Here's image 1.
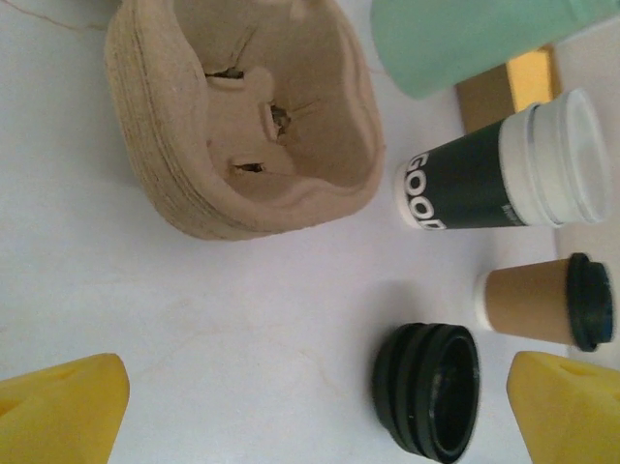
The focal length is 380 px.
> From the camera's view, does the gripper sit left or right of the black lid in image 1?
left
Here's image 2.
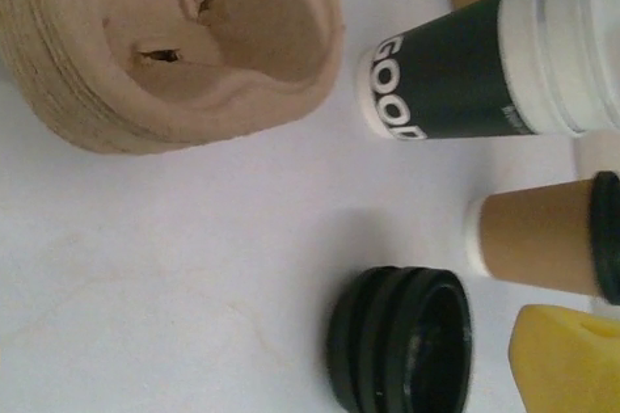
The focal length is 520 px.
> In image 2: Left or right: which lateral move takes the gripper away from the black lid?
left
